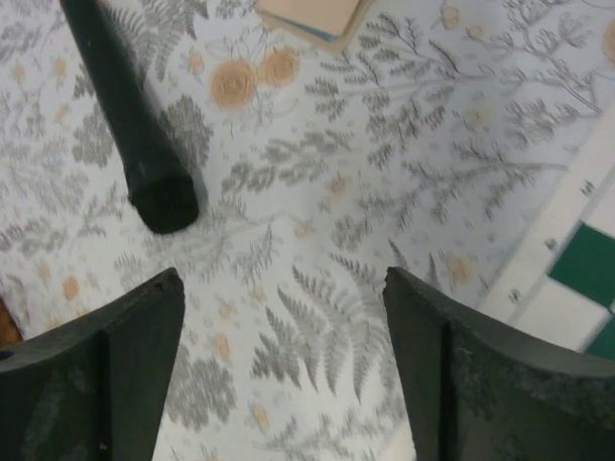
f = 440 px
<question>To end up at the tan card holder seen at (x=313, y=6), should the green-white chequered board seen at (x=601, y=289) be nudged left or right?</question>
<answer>left</answer>
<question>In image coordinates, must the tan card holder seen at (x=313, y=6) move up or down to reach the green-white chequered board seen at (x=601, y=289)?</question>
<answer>down</answer>
